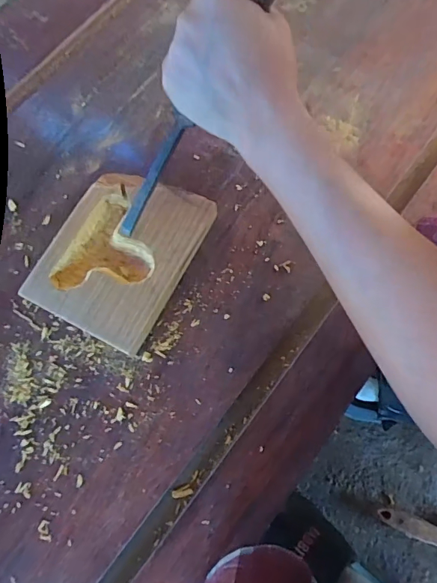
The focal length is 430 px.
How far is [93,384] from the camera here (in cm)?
34.6

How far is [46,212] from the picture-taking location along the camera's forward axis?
1.286 feet

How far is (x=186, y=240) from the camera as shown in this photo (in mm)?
354

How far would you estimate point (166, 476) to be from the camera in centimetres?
32.5

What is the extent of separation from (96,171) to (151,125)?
2.75 inches

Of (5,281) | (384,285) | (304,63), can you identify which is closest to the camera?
(384,285)

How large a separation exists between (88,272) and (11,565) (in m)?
0.221

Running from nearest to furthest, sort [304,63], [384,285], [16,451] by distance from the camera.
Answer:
[384,285], [16,451], [304,63]

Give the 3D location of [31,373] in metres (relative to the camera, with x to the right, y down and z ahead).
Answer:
(-0.151, 0.066, 0.350)

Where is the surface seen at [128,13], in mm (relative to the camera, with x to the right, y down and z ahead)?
(-97, -298, 465)

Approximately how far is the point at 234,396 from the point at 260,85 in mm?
222

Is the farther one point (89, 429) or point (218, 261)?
point (218, 261)

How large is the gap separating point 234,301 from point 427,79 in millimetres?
293

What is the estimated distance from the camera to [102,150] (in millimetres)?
411

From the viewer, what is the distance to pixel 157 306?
1.127 ft

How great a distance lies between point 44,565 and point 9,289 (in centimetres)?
21.5

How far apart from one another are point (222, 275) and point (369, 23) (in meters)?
0.308

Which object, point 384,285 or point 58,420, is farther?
point 58,420

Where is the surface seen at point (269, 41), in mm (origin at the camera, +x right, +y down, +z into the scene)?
(32, -155, 268)

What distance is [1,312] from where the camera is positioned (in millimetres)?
365

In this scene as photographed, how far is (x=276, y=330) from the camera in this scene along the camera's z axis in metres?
0.355

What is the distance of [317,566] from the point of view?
39.6 cm

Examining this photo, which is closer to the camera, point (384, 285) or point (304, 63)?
point (384, 285)
